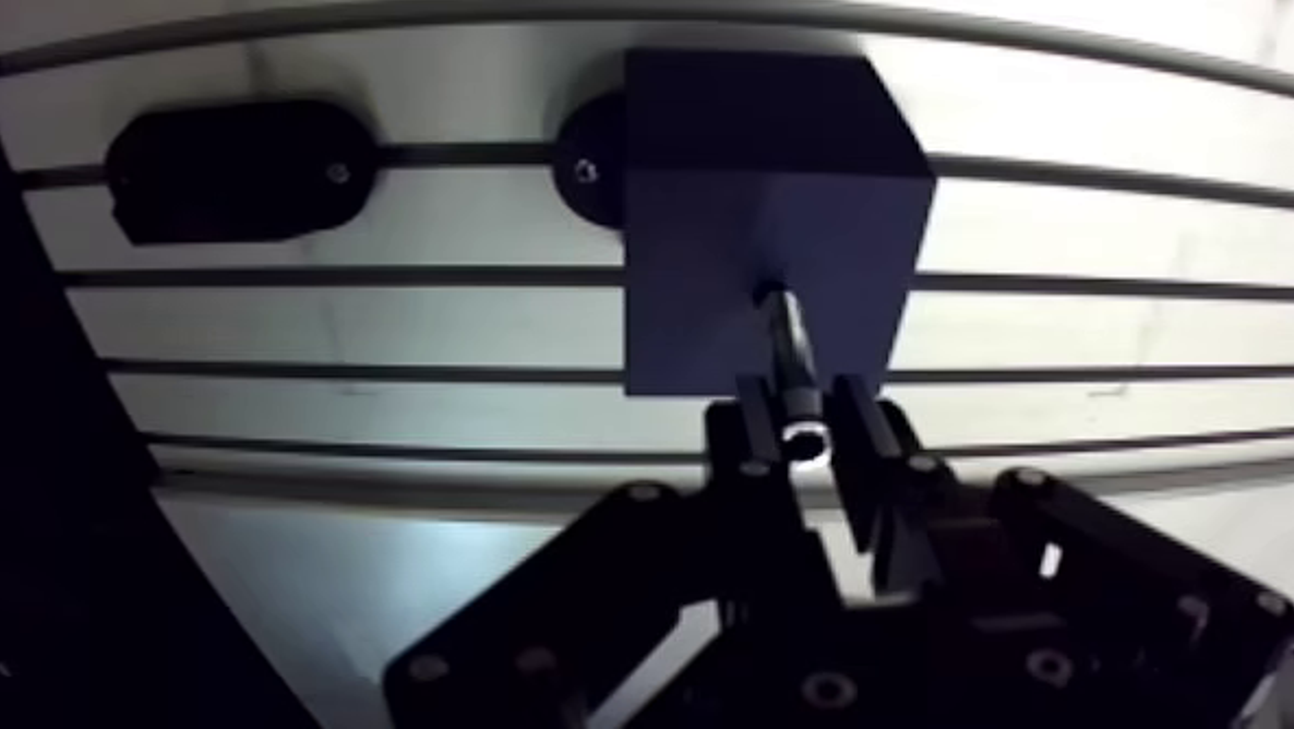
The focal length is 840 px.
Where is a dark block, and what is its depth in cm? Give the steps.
Pixel: (758, 171)
Edge pixels: (625, 221), (926, 226)
Size in the image = √((926 − 625)² + (226 − 221)²) = 301 px
Real size ≈ 7.4 cm
Distance from the camera = focal length × real size / size in the image = 840 × 7.4 / 301 = 20.7 cm
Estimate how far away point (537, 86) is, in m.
0.25
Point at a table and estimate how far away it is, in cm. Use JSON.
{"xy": [1172, 236], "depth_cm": 28.4}
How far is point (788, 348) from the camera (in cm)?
18.1
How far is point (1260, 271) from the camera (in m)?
0.29
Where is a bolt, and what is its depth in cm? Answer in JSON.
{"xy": [786, 352], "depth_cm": 18.0}
